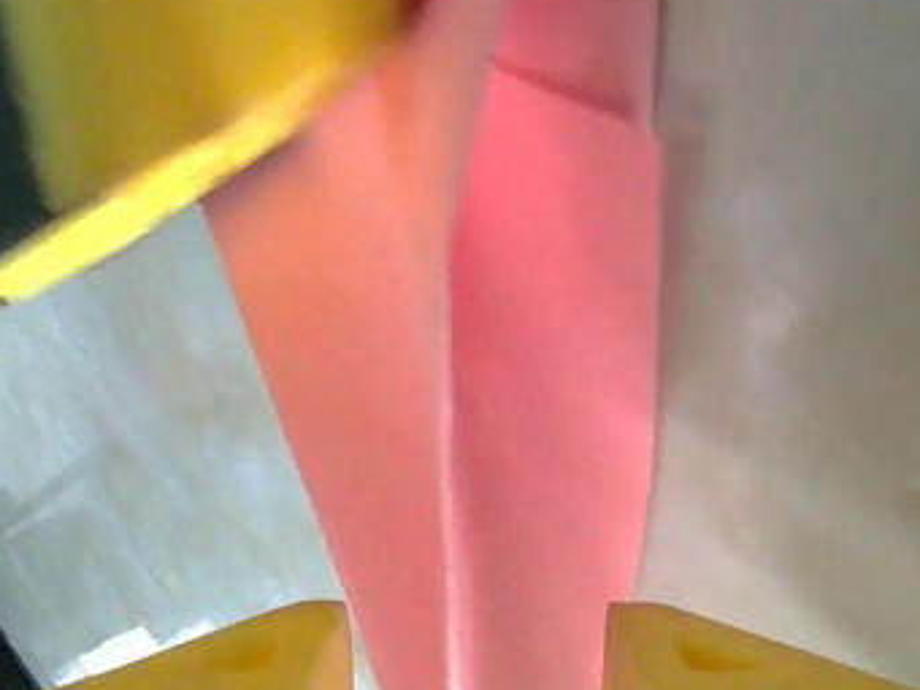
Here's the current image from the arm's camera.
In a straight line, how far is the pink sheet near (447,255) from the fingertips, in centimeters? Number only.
4.4

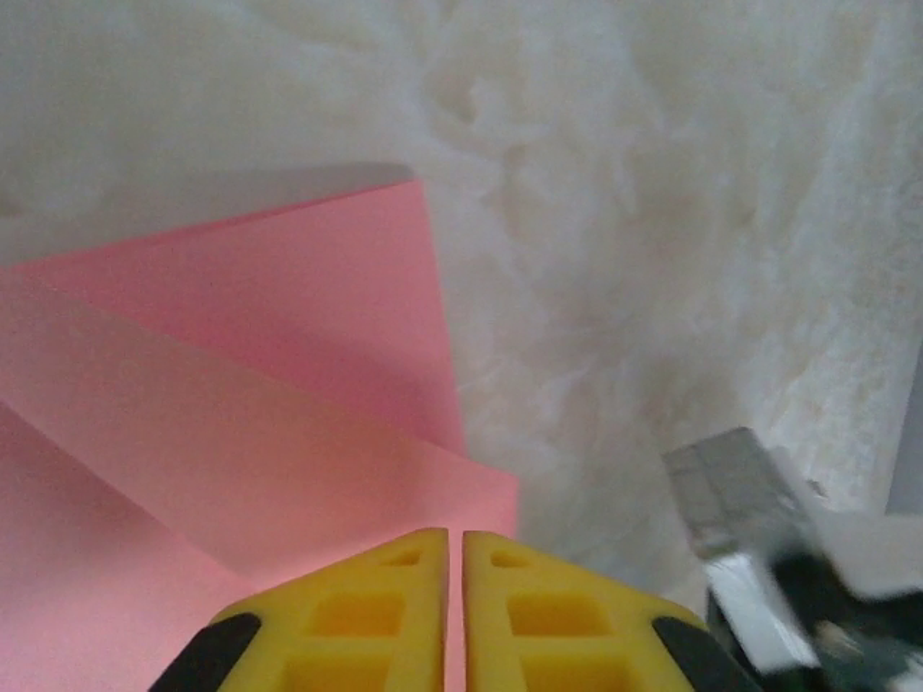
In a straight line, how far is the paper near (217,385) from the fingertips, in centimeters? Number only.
5.1

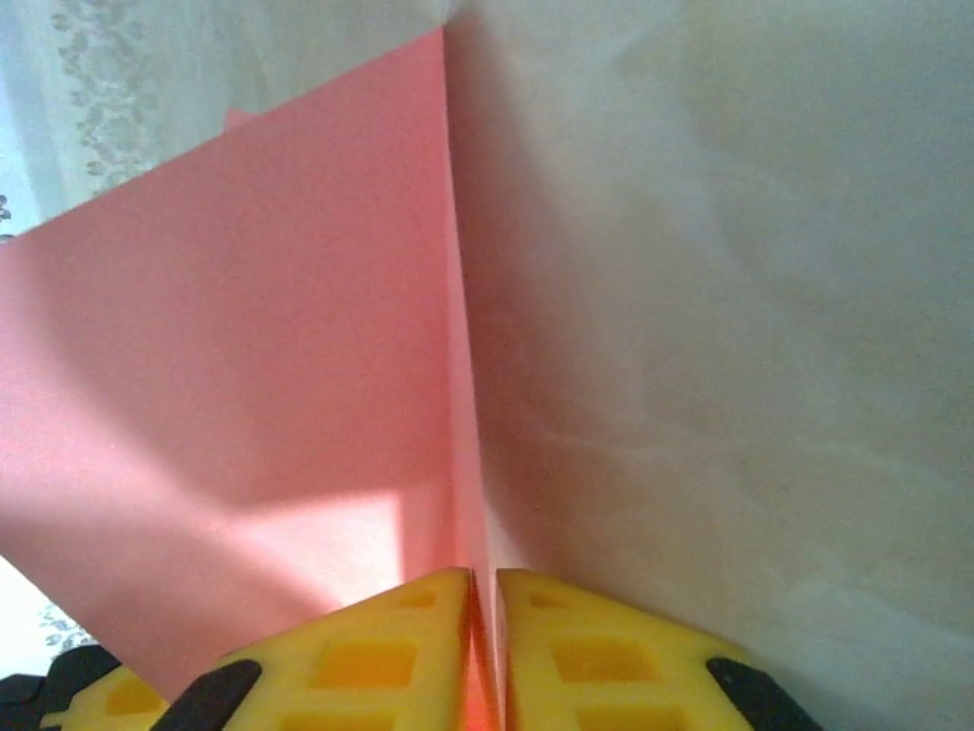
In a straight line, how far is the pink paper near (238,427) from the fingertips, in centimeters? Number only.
5.3

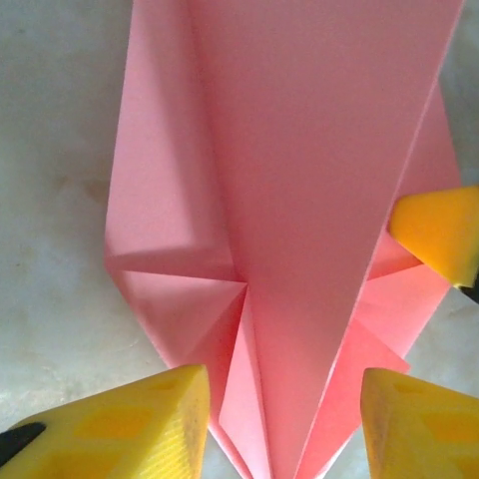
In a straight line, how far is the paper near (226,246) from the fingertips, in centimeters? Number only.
4.9

